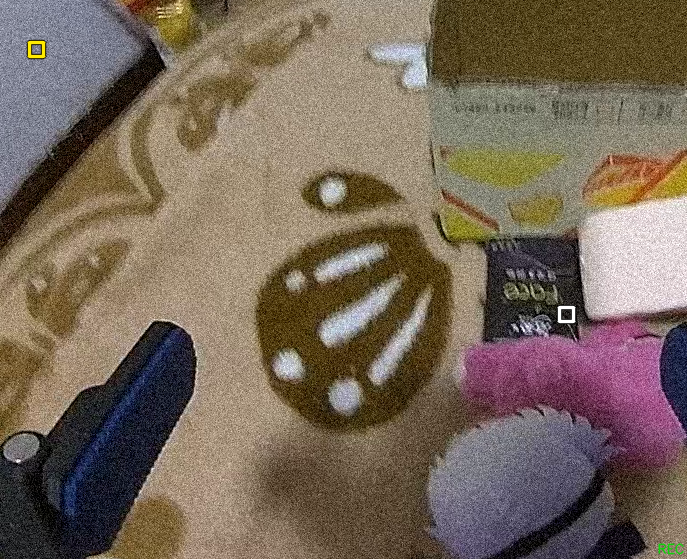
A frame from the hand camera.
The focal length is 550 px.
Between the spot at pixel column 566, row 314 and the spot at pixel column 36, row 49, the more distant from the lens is the spot at pixel column 36, row 49.
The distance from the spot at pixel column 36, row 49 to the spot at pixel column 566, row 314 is one hundred sixteen centimetres.
